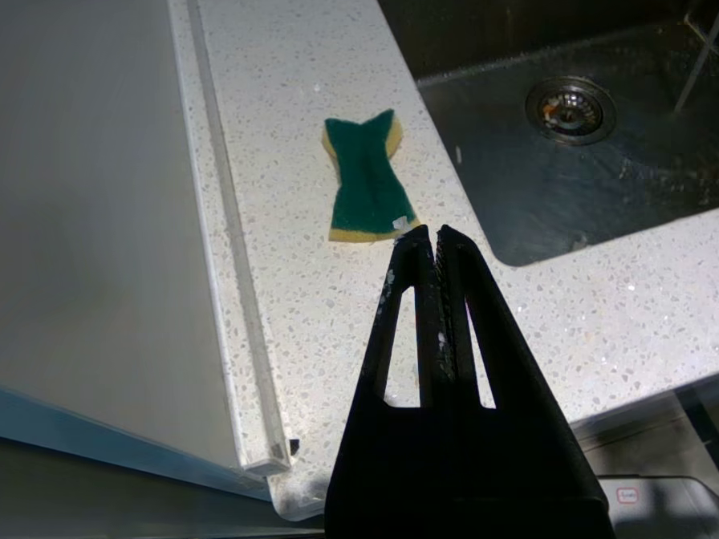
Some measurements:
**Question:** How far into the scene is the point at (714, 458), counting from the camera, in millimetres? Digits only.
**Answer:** 903

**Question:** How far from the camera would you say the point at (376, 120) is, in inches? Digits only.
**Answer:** 15.1

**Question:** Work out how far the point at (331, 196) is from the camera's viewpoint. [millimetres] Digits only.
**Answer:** 383

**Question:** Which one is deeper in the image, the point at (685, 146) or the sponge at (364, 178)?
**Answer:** point at (685, 146)

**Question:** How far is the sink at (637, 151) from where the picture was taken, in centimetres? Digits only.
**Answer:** 62.2

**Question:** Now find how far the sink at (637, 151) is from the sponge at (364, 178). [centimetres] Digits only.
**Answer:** 43.4

